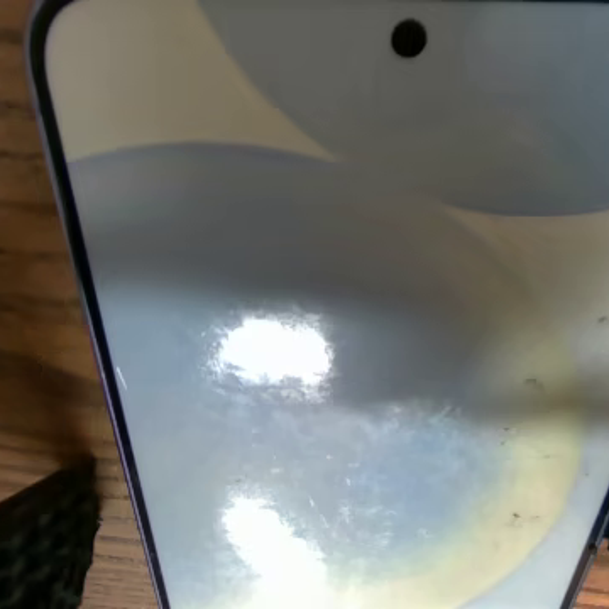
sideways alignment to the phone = Right 0.8 cm
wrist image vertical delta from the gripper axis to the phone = Up 5.7 cm
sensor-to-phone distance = 5.9 cm
